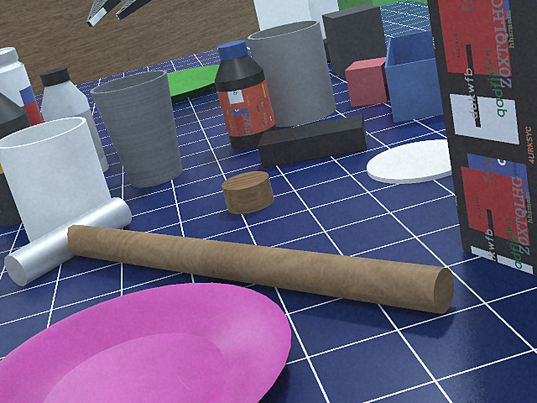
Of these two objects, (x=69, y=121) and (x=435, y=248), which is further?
(x=69, y=121)

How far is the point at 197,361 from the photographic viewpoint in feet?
1.296

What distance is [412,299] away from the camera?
1.271ft

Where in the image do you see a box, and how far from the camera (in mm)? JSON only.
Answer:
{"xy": [313, 141], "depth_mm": 682}

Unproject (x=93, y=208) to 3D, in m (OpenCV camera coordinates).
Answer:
(-0.148, 0.006, 0.613)

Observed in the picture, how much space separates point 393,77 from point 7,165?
374 mm

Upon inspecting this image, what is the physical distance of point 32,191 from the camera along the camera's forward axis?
24.08 inches

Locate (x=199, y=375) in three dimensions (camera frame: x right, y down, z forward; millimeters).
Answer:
(-36, 91, 382)

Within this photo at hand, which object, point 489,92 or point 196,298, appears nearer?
point 489,92

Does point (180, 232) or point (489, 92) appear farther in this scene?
point (180, 232)

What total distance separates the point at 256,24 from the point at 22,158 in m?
5.842

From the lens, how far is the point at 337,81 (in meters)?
0.981

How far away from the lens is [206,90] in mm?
1128

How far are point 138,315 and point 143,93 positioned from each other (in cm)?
29.8

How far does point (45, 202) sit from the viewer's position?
2.014ft

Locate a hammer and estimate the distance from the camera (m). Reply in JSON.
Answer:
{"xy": [233, 262], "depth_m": 0.466}

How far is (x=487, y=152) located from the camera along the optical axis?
0.402m

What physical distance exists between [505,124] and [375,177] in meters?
0.221

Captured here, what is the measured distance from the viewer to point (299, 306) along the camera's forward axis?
43.4 centimetres
